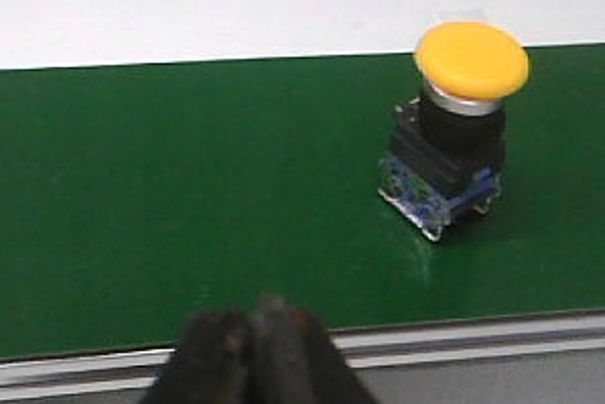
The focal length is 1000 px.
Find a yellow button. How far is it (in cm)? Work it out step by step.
Pixel: (476, 61)
Edges: (417, 61), (528, 61)
Apparent size = 528 − 417 = 111 px
Actual size ≈ 3.7 cm
Distance = focal length × actual size ÷ apparent size = 1000 × 3.7 ÷ 111 = 33.3 cm
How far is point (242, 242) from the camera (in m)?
0.369
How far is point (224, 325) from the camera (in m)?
0.106
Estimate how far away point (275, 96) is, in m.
0.433
